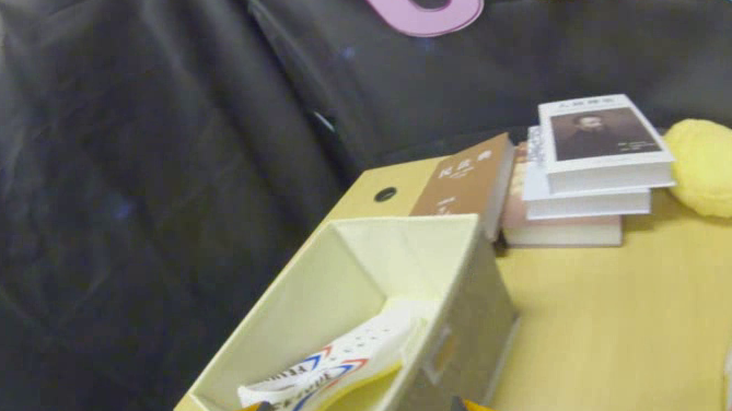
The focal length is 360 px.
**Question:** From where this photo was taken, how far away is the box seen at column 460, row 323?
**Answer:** approx. 25.2 centimeters

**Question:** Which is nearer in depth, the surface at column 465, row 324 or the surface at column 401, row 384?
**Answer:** the surface at column 401, row 384

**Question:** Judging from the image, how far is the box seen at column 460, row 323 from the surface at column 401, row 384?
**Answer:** approx. 8.4 centimeters

